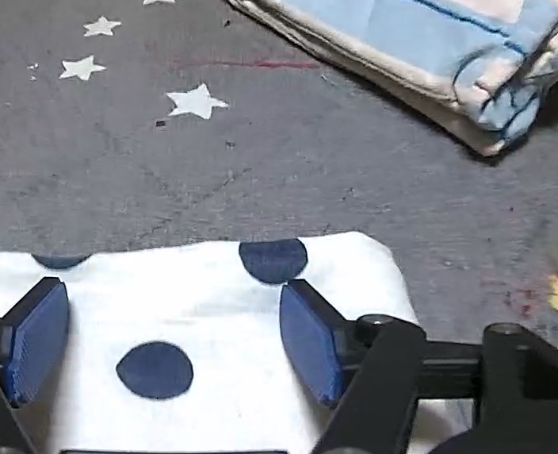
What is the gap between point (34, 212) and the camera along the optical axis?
22.6cm

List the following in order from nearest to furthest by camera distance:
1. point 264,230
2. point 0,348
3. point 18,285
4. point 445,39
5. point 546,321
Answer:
point 0,348 → point 18,285 → point 546,321 → point 264,230 → point 445,39

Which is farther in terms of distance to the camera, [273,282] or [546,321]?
[546,321]

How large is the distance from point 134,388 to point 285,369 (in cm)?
3.8

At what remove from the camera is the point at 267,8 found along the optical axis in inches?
12.68

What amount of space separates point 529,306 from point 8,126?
242mm

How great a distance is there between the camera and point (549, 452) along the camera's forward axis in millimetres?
60

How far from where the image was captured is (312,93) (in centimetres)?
28.2

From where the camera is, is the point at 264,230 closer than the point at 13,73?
Yes

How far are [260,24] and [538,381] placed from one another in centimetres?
28.6

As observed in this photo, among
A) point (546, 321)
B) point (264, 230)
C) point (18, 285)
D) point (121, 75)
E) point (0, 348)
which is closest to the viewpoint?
point (0, 348)

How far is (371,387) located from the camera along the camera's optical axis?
7.9 centimetres

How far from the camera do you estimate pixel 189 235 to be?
220 mm

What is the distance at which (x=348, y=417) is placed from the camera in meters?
0.071

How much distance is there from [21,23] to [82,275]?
0.824 ft

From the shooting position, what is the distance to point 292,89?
283 millimetres

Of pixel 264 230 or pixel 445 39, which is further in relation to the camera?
pixel 445 39

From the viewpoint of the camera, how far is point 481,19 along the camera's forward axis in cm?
24.9

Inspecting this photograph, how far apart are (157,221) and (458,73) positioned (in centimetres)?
14.2

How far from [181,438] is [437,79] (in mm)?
186

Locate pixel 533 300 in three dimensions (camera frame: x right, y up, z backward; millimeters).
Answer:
(93, -28, -201)

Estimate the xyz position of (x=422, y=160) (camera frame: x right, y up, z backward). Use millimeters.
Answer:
(62, 27, -250)

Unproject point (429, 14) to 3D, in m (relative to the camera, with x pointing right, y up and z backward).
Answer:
(0.074, 0.097, -0.263)
